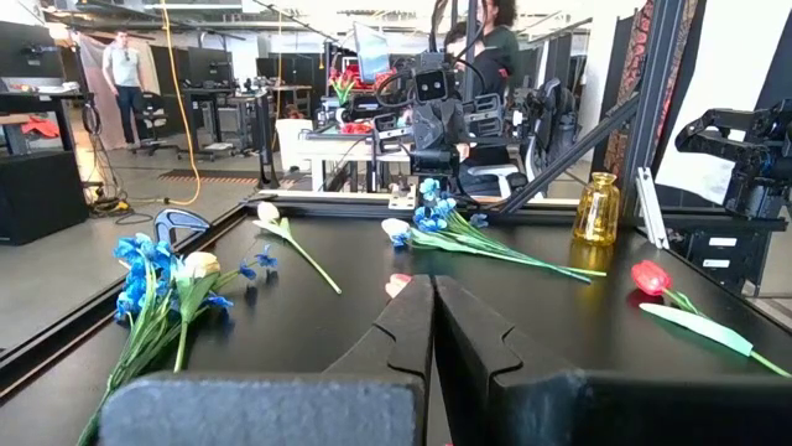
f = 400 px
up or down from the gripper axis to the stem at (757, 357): Down.
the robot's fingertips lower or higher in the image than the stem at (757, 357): Higher.
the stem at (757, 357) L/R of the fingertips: Right.
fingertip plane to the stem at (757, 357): 214 mm.
